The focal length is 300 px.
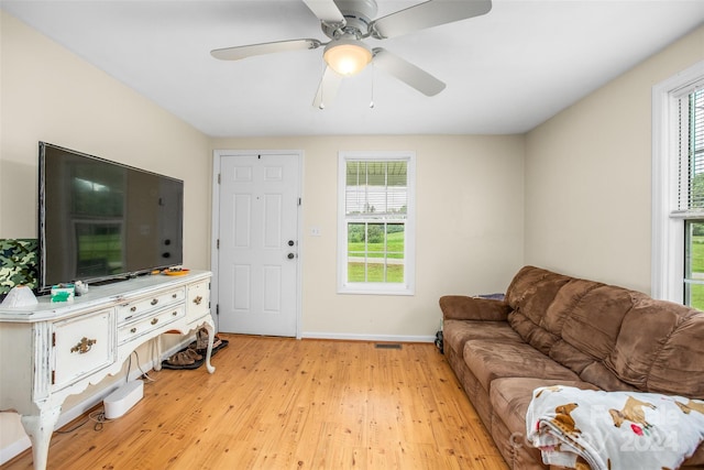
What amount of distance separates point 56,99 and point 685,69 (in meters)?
3.82

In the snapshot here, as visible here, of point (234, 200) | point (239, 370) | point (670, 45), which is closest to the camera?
point (670, 45)

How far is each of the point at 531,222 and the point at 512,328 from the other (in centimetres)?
130

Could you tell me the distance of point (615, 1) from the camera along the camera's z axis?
1.51 metres

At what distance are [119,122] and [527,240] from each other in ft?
13.5

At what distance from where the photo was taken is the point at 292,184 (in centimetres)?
366

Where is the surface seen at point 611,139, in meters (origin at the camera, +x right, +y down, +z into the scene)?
(1.95, -0.72, 2.28)

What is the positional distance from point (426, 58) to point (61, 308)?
8.18ft

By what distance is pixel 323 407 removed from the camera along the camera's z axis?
2227mm

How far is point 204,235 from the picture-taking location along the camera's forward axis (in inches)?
143

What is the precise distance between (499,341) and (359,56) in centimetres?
225

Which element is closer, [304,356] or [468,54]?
[468,54]

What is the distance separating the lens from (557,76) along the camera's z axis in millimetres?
2229

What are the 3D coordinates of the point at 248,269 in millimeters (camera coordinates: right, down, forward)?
(-1271, 417, 3699)

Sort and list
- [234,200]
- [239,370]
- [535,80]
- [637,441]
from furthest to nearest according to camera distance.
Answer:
1. [234,200]
2. [239,370]
3. [535,80]
4. [637,441]

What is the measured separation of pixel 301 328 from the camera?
3.64m

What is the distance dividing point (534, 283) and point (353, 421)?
1.95 meters

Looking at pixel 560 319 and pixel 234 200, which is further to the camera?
pixel 234 200

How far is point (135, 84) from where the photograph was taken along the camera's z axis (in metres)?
2.44

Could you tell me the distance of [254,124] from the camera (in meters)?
3.30

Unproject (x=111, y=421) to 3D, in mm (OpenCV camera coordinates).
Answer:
(-1621, 1254, 2041)

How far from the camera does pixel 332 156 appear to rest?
12.0 ft

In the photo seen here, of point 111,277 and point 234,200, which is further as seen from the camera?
point 234,200
